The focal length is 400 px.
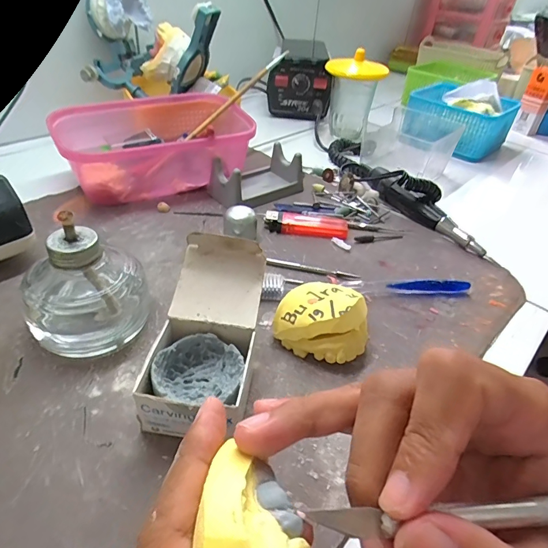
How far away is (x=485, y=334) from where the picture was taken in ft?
0.987

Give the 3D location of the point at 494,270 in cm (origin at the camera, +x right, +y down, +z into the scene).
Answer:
(19.8, -0.3, 36.3)

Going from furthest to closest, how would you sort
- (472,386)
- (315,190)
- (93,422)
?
(315,190) > (93,422) > (472,386)

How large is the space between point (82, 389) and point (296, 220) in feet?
0.774

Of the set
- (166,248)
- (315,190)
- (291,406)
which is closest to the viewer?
(291,406)

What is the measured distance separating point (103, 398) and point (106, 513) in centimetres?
6.4

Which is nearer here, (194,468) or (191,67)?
(194,468)

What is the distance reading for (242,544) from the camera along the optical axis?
0.104m

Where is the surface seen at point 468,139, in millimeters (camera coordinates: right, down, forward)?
(264, -182, 546)

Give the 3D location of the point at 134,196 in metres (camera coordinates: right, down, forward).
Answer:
(-0.141, -0.078, 0.408)

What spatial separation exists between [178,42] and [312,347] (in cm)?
40.2

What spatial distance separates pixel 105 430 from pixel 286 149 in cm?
49.5

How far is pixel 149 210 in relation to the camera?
40.1cm

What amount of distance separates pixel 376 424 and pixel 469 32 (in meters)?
1.184

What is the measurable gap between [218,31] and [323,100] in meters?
0.266

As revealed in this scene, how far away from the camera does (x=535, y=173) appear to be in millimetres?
589

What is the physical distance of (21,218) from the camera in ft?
0.986

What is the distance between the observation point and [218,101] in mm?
477

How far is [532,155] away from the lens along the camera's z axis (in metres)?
0.596

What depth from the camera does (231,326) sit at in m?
0.239

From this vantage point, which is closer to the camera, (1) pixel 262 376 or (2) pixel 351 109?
(1) pixel 262 376

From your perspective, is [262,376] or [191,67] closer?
[262,376]

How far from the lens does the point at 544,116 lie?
25.86 inches
